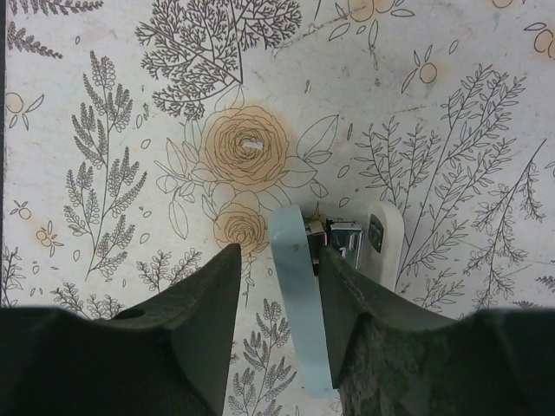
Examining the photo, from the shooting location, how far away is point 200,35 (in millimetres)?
143

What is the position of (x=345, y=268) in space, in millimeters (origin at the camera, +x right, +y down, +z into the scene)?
(22, 19, 113)

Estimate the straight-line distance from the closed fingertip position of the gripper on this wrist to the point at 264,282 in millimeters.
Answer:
40

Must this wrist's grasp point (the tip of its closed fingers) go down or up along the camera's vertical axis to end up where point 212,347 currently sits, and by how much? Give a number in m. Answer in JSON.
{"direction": "down", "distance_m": 0.017}

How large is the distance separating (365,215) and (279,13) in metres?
0.10

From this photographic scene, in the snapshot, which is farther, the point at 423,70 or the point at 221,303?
the point at 423,70

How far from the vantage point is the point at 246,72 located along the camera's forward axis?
0.15m

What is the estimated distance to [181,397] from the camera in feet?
0.23

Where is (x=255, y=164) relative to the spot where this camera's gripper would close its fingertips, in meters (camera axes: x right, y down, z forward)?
(-0.011, -0.041, 0.013)

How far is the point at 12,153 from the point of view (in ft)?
0.51

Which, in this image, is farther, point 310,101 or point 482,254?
point 482,254

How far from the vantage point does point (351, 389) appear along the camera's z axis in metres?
0.08

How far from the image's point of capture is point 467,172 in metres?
0.17

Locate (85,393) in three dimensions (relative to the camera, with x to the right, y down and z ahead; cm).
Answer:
(-2.2, 2.1, 3.9)

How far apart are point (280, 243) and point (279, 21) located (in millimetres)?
94

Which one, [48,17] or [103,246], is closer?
[48,17]

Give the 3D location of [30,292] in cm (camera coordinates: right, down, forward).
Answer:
(-13.4, 4.3, 17.9)

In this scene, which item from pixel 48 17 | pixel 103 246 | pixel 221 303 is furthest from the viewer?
pixel 103 246

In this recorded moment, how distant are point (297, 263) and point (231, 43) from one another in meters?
0.10

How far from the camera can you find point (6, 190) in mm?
161

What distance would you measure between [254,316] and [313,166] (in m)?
0.09

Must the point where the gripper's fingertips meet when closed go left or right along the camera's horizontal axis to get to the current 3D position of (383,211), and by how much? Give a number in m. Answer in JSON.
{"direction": "right", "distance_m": 0.048}

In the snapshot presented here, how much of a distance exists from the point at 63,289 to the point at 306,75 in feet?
0.54

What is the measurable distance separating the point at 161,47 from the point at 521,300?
0.23 meters

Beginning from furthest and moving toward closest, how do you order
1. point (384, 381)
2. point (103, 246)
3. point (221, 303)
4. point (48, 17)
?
point (103, 246)
point (48, 17)
point (221, 303)
point (384, 381)

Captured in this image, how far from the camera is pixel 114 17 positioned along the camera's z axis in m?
0.14

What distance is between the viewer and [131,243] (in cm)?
17.2
